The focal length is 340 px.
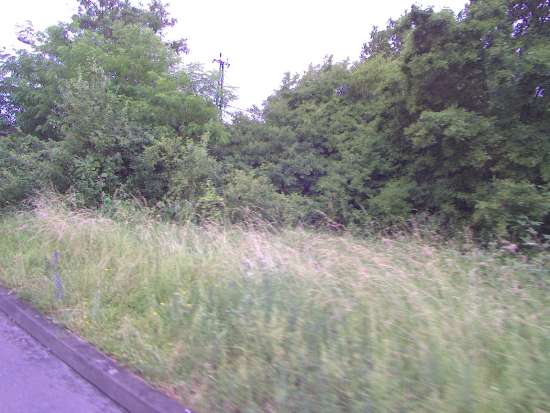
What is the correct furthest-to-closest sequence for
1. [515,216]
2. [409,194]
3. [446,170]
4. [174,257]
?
[409,194], [446,170], [515,216], [174,257]

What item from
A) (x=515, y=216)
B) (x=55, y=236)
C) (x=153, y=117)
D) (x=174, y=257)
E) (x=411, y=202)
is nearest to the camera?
(x=174, y=257)

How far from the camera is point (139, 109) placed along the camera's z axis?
10247 mm

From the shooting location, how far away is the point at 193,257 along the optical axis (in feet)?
17.5

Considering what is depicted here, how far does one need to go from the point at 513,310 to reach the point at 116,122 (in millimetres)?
9404

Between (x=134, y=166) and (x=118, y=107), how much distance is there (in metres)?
1.51

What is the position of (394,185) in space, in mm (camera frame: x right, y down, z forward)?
(3561, -589, 9956)

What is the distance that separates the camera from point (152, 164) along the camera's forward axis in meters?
9.38

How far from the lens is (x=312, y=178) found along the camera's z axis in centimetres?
1116

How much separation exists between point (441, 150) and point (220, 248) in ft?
20.6

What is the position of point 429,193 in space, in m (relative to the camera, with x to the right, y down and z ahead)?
(4.46, -0.35, 9.64)

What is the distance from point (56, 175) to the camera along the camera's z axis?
871 centimetres

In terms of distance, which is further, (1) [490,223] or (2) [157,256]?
(1) [490,223]

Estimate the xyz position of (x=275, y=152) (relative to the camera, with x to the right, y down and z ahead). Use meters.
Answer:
(0.05, -1.67, 11.09)

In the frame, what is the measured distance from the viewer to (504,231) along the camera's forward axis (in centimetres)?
639

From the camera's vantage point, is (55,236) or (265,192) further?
(265,192)

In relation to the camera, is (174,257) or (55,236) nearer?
(174,257)

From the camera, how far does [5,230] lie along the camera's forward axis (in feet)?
23.2

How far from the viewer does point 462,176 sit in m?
9.61

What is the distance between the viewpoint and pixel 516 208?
6.61m

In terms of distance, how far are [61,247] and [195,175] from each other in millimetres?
3658

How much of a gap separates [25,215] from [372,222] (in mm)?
9061

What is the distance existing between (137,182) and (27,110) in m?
7.71
